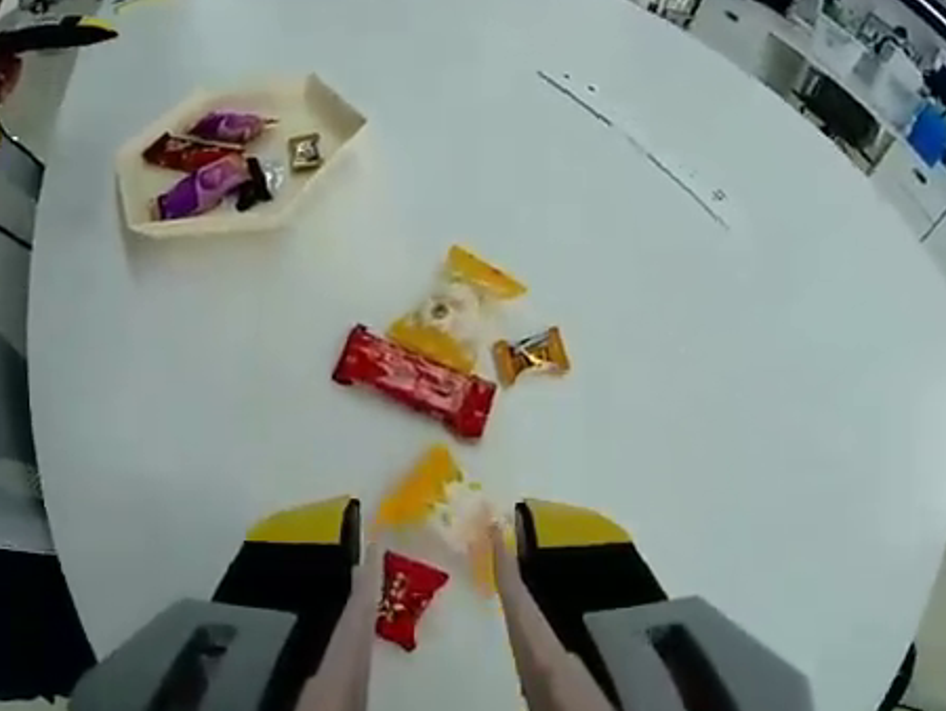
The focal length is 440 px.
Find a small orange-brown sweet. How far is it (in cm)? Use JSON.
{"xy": [530, 356], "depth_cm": 24.6}
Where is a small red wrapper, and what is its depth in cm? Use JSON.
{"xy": [402, 594], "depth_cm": 16.9}
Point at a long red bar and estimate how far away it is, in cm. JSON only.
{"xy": [413, 381], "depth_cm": 22.9}
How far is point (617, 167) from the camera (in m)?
0.377
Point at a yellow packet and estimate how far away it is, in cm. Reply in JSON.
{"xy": [450, 306], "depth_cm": 24.8}
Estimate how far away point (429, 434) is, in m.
0.225
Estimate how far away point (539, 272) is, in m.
0.294
